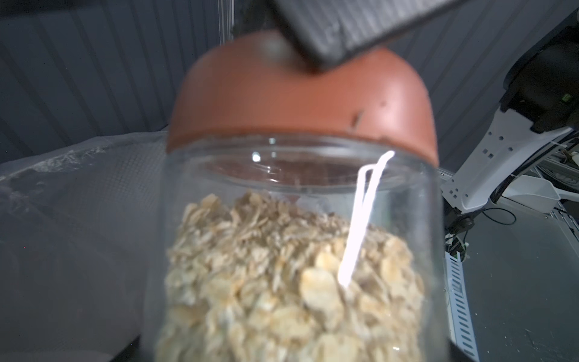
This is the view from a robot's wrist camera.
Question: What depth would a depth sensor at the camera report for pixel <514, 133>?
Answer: 276 millimeters

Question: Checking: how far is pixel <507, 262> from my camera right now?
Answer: 524 millimeters

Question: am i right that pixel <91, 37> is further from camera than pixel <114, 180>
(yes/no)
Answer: yes

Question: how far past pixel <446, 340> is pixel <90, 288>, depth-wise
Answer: 133 millimeters

